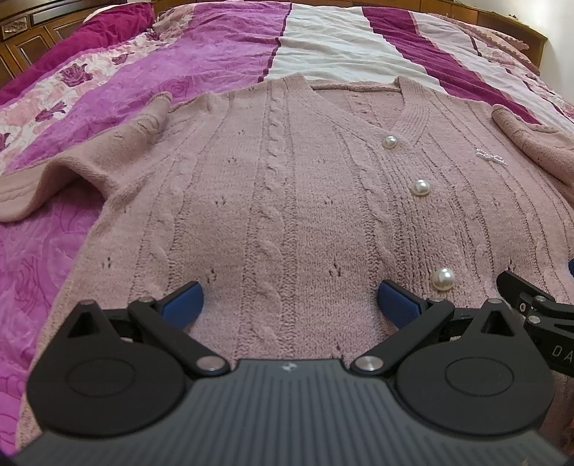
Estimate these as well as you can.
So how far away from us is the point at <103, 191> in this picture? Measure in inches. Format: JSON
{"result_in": 7}
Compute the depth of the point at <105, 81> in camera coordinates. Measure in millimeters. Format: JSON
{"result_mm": 475}
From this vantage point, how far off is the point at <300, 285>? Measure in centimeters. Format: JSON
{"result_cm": 14}
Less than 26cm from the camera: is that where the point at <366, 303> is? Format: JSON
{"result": true}
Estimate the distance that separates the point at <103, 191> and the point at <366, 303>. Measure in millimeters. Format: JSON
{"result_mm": 198}
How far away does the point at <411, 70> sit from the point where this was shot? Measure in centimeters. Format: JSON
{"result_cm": 37}
